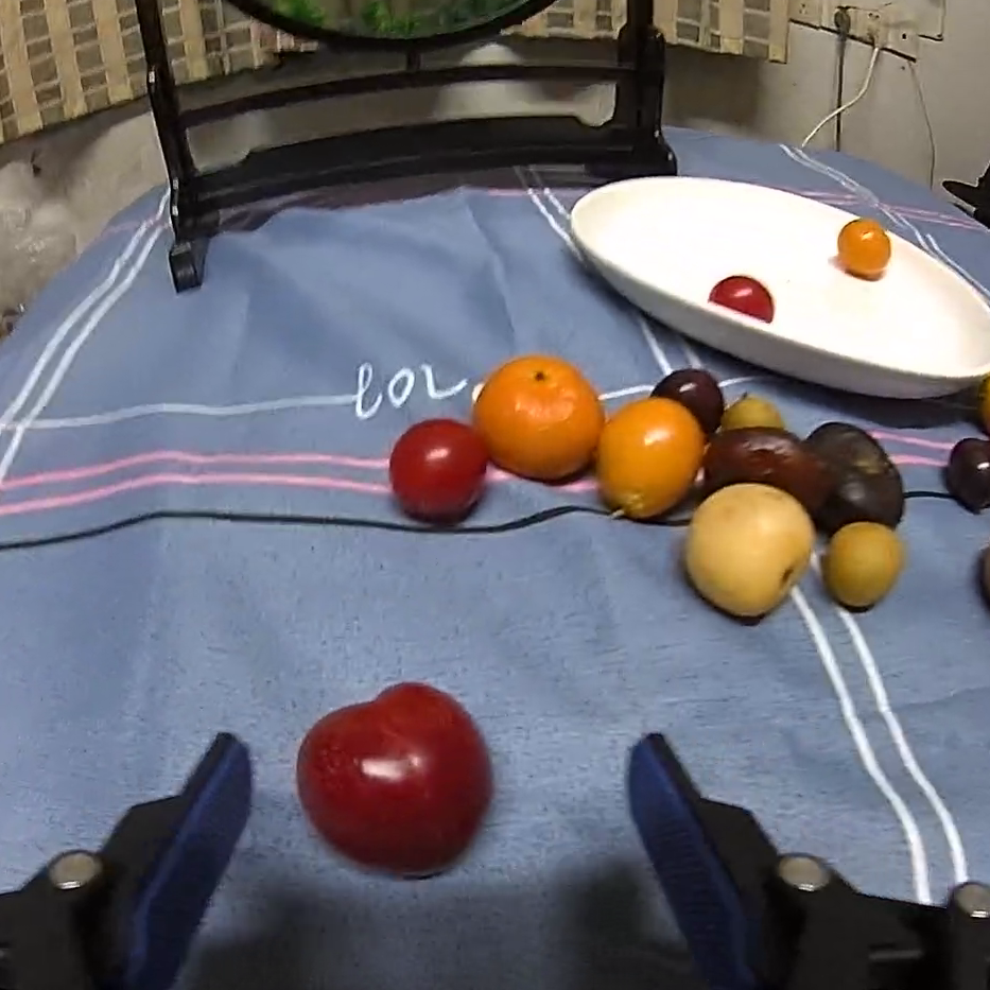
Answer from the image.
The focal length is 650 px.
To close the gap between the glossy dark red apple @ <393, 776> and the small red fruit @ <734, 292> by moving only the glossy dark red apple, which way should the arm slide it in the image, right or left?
right
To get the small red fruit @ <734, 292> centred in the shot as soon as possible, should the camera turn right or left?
right
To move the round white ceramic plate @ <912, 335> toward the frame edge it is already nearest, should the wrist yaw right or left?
left
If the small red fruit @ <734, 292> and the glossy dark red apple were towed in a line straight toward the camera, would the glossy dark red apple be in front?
yes
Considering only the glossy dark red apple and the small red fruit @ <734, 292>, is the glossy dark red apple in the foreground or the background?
the foreground
